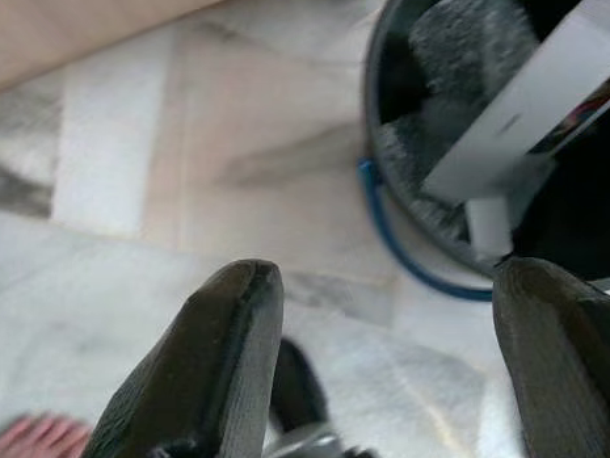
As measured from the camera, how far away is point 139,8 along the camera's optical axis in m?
0.56

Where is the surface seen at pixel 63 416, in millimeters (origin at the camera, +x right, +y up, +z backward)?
(-276, -216, -622)

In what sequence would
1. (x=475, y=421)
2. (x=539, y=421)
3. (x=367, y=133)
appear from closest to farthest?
1. (x=539, y=421)
2. (x=367, y=133)
3. (x=475, y=421)

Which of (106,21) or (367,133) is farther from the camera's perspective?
(106,21)

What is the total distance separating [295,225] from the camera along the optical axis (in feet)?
2.13

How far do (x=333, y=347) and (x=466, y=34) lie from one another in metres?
0.37

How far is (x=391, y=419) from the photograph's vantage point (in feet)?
2.01

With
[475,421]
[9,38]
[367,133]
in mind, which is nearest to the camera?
[367,133]

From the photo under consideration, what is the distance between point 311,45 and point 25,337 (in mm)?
494

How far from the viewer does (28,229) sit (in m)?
0.65

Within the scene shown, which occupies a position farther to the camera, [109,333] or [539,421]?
[109,333]

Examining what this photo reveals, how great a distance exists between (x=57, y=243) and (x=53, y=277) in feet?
0.13

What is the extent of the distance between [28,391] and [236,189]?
1.095ft

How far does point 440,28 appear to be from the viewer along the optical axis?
46.8cm

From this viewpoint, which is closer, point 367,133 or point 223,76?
point 367,133

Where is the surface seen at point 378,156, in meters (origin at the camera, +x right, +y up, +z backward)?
(0.052, 0.051, -0.372)

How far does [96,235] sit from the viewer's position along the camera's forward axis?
0.65 metres

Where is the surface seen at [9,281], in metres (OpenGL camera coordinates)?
(-0.346, -0.063, -0.646)

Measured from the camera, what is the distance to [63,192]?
660 mm

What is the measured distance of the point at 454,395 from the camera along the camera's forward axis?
2.019 ft

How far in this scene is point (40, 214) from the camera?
0.66 metres

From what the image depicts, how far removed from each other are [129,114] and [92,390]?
0.33 metres

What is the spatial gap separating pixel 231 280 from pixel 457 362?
591mm
